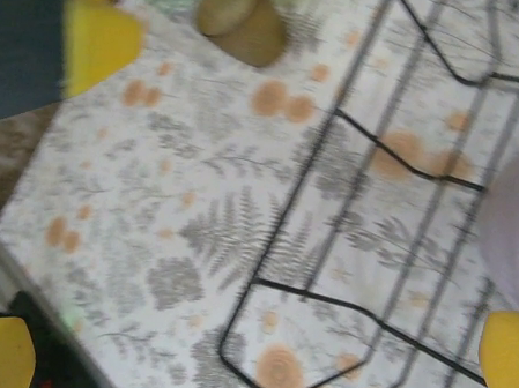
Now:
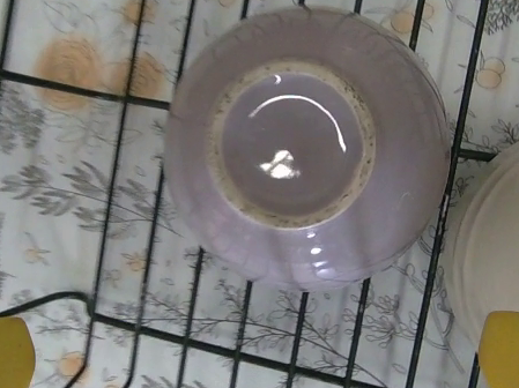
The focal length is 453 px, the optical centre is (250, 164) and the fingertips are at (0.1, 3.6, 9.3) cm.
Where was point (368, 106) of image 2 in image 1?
out of view
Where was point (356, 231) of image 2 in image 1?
out of view
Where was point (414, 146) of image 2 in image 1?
out of view
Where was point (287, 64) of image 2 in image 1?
out of view
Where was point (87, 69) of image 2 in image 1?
[410, 154]
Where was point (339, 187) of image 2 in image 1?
out of view
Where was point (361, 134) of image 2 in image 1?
out of view
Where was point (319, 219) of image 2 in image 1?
out of view
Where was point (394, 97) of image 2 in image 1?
out of view
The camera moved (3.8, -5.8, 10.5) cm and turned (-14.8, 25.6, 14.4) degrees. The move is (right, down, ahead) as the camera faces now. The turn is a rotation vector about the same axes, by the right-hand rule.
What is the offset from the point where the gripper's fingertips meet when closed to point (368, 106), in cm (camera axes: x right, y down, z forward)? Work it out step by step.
In image 1: out of view, so can't triangulate
Estimated depth ≈ 13.4 cm
Right of the camera = (x − centre x) × depth / focal length = (368 − 250) × 13.4 / 453 = 3.5 cm
Down from the camera = (y − centre y) × depth / focal length = (106 − 164) × 13.4 / 453 = -1.7 cm
Offset = (right, down, depth) − fingertips = (3.5, -1.7, 13.4) − (0.1, 3.6, 9.3) = (3.4, -5.3, 4.1) cm
Between the fingers? no
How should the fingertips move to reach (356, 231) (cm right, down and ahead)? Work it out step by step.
In image 1: out of view, so can't triangulate
Estimated depth ≈ 13.7 cm
Right of the camera = (x − centre x) × depth / focal length = (356 − 250) × 13.7 / 453 = 3.2 cm
Down from the camera = (y − centre y) × depth / focal length = (231 − 164) × 13.7 / 453 = 2.0 cm
Offset = (right, down, depth) − fingertips = (3.2, 2.0, 13.7) − (0.1, 3.6, 9.3) = (3.1, -1.6, 4.4) cm
Between the fingers? no
